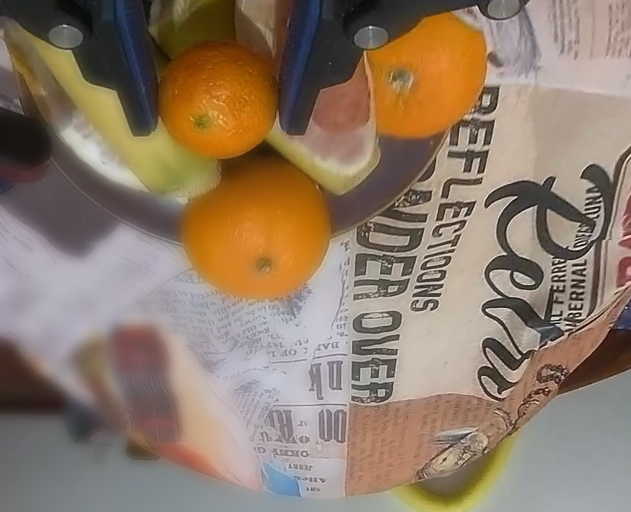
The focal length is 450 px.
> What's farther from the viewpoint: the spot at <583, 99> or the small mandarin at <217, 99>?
The spot at <583, 99> is farther.
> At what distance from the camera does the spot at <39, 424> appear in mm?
The depth is 1683 mm.
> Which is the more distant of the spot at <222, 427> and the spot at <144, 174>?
That's the spot at <222, 427>.
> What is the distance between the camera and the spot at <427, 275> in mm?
Maybe 324 mm.
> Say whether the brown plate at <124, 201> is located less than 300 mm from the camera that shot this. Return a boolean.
True
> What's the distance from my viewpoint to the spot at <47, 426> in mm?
The depth is 1668 mm.
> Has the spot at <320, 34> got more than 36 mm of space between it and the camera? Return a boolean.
True
